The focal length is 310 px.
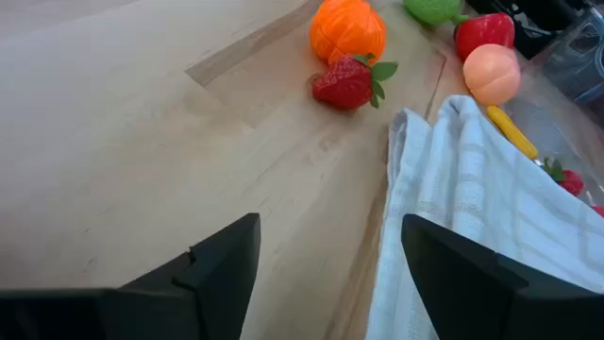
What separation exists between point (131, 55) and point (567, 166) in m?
0.445

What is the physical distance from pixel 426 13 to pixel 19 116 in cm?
35.9

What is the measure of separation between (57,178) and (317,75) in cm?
14.7

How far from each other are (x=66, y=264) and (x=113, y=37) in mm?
101

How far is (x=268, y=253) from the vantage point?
0.402ft

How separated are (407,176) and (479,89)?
0.206 m

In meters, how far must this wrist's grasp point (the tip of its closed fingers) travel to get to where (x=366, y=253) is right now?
0.045

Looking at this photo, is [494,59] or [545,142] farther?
[545,142]

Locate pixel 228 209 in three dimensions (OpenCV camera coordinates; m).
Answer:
(-0.031, 0.014, 0.124)

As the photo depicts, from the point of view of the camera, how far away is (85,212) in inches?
3.89

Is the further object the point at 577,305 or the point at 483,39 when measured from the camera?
the point at 483,39

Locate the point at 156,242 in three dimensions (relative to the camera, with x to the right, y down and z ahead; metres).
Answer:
(-0.051, 0.024, 0.105)

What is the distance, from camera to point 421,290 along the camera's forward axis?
92 millimetres

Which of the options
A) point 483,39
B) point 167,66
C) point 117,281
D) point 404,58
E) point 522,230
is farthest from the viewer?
point 483,39

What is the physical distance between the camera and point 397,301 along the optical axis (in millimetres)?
115

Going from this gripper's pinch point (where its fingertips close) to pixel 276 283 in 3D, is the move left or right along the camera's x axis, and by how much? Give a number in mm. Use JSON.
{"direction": "left", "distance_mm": 21}

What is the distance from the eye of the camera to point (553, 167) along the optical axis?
10.55 inches

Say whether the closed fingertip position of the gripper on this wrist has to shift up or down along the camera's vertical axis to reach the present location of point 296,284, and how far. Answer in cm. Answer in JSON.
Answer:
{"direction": "down", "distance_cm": 2.5}

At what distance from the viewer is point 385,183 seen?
17.6 cm

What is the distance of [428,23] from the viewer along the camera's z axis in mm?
345

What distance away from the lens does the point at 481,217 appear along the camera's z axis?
0.142 meters

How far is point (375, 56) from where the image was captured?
193mm

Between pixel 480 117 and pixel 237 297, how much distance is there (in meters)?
0.170

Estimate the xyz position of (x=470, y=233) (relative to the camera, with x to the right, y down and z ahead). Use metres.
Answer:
(0.073, 0.026, 0.133)

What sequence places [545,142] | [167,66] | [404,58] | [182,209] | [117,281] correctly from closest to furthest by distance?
[117,281]
[182,209]
[167,66]
[404,58]
[545,142]

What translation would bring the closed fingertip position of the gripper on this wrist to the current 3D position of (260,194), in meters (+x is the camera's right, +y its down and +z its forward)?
(-0.029, -0.010, 0.025)

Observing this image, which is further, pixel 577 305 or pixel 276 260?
pixel 276 260
